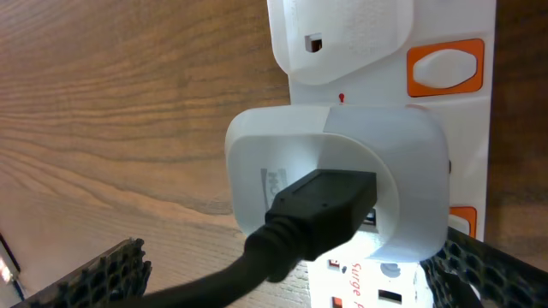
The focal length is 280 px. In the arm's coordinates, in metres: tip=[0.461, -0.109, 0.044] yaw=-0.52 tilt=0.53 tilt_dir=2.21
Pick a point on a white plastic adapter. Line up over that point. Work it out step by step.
White plastic adapter: pixel (288, 140)
Spot straight below the gripper: (323, 199)
Error right in the picture: about 0.009 m, ignoring height (the point only appears left of the landing spot because of the viewpoint)
Error up in the picture: about 0.041 m
Picture right, in the arm's axes = (cos(yaw), sin(yaw)) = (cos(-0.52), sin(-0.52)) = (0.868, -0.497)
Picture up, in the arm's axes = (-sin(yaw), cos(yaw)) = (0.497, 0.868)
Move = error right * picture right + error up * picture up = 0.009 * (0.868, -0.497) + 0.041 * (0.497, 0.868) = (0.028, 0.031) m
Target = tip + move = (0.461, -0.109) + (0.028, 0.031) = (0.489, -0.078) m
Length of the move = sqrt(0.028^2 + 0.031^2) = 0.042 m
Lined up to begin with (within 0.02 m)? 0.042 >= 0.02, so no
